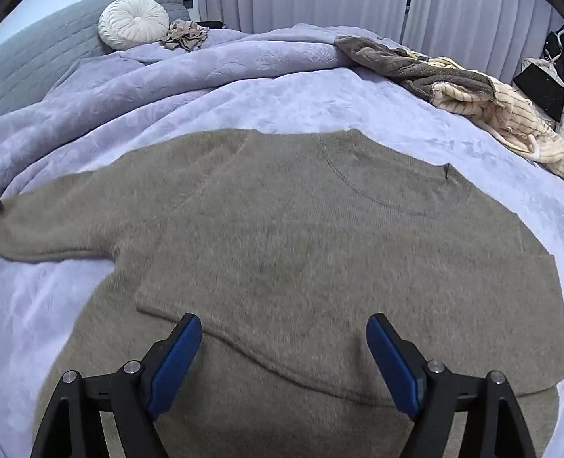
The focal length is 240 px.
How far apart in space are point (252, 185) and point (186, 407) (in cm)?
16.9

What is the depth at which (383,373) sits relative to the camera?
8.1 centimetres

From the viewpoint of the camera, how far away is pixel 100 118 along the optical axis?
289 millimetres

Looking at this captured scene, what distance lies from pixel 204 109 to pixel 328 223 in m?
0.257

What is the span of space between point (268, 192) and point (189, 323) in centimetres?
12.5

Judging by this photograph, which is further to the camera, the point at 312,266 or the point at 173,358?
the point at 312,266

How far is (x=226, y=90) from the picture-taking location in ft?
1.153

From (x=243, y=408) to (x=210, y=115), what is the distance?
0.313m

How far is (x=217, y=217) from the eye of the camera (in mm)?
178

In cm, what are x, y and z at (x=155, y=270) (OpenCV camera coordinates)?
(-8.6, 2.7, 15.0)

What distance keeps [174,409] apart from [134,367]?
6.1 centimetres

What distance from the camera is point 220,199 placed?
7.44 inches

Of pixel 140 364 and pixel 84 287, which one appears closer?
pixel 140 364

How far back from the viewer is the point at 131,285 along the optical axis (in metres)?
0.144

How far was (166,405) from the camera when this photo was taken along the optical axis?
0.060 meters

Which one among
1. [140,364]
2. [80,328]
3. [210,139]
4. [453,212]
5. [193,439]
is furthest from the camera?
[210,139]

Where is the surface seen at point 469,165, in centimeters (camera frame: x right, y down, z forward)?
(23.7, -8.8, 23.7)

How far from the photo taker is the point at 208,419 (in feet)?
0.314

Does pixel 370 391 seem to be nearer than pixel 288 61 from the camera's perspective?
Yes

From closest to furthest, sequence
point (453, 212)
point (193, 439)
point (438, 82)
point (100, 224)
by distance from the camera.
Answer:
1. point (193, 439)
2. point (100, 224)
3. point (453, 212)
4. point (438, 82)

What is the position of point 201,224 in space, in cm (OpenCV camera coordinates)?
(-5.9, -0.4, 17.3)

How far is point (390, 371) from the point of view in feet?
0.248

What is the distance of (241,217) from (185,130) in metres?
0.171
